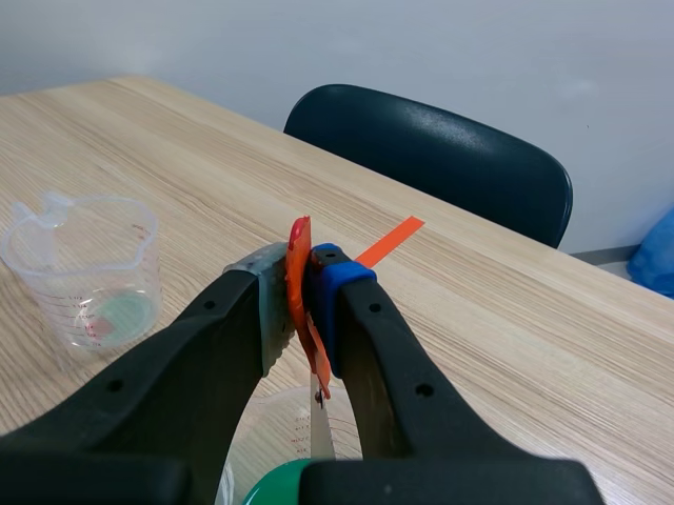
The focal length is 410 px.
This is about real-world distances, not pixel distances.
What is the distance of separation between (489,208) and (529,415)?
11.89 inches

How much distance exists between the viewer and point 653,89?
46.22 inches

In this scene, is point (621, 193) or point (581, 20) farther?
point (621, 193)

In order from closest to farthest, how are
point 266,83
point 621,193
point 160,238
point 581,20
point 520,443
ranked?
point 520,443
point 160,238
point 266,83
point 581,20
point 621,193

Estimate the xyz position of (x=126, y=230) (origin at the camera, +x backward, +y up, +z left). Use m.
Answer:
(-0.326, 0.015, 0.172)

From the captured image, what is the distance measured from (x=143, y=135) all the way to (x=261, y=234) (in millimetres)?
299

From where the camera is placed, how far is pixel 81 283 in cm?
25.6

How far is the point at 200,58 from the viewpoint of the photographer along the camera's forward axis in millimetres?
810

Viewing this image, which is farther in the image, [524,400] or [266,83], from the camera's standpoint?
[266,83]

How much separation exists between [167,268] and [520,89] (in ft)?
3.329

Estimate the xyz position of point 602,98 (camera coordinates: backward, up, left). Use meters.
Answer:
(-1.148, 0.429, -0.732)

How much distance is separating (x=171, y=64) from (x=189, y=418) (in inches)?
34.91

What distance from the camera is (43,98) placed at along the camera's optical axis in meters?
0.668

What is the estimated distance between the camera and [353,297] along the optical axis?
0.090m

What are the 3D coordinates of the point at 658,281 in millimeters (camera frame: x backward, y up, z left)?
(-1526, -117, -1184)

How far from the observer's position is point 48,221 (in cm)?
30.2

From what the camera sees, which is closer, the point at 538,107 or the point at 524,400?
the point at 524,400

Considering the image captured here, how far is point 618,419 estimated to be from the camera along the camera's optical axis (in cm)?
30.7

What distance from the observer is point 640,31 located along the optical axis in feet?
3.419

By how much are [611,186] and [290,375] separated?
1477mm

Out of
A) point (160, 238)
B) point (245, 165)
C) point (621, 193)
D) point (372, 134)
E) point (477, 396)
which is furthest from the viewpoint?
point (621, 193)

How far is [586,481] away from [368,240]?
16.12 inches

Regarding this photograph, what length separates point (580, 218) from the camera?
4.786 ft
